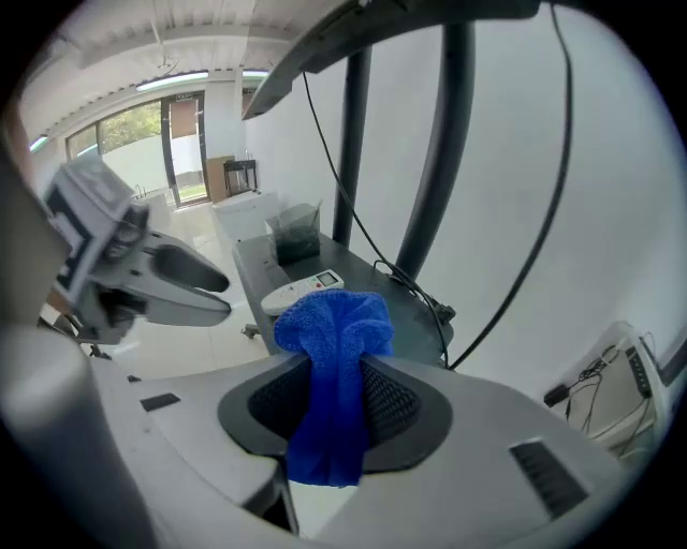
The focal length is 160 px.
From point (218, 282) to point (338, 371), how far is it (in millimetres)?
163

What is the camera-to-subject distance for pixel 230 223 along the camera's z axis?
133.5 centimetres

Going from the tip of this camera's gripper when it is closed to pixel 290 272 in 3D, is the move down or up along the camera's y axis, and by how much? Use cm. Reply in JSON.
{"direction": "up", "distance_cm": 5.2}

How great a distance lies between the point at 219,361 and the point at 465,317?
1150mm

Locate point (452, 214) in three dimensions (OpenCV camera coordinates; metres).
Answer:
(0.390, -0.201, 0.484)

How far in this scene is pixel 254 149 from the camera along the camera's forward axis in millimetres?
1998

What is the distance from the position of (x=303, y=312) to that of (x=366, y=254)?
81.5cm

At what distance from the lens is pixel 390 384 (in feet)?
0.229

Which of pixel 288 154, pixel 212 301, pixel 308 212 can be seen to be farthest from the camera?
pixel 288 154

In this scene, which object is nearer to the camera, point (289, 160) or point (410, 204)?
point (410, 204)

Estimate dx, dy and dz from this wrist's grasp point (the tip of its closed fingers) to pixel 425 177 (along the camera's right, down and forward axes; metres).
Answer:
(0.127, -0.188, 0.089)

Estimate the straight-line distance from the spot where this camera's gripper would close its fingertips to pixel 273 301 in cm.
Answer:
13.5

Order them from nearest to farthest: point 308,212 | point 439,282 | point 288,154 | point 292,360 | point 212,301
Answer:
point 292,360
point 212,301
point 308,212
point 439,282
point 288,154

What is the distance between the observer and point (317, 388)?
0.091 m

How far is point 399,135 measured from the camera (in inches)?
20.32

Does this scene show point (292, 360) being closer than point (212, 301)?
Yes

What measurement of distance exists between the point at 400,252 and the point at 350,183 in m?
0.184

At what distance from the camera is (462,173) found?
0.408 metres

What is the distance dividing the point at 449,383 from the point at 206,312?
180mm

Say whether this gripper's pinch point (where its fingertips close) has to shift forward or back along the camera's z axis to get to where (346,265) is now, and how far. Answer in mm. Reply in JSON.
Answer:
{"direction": "forward", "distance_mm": 226}

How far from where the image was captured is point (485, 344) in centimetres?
47.7

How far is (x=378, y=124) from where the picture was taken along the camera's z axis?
56.2 cm

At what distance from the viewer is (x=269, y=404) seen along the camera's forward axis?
0.203ft

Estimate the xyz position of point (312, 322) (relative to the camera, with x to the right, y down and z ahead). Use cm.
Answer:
(-1.7, 3.1, 9.8)

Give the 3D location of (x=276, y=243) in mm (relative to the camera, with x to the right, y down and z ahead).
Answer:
(-121, -54, 291)

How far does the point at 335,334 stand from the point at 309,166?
50.76 inches

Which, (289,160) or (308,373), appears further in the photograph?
(289,160)
